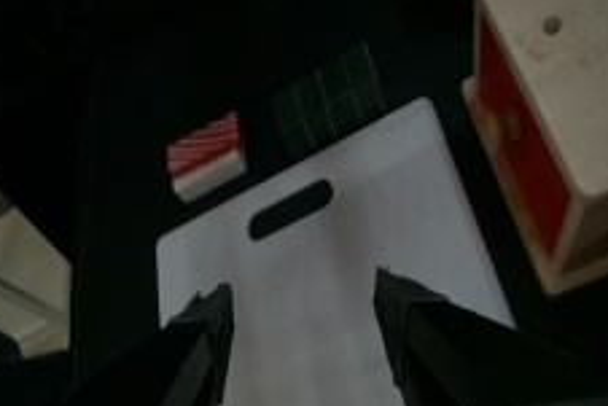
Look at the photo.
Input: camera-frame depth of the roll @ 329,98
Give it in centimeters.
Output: ~37.3 centimeters.
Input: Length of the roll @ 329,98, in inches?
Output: ~3.7 inches.
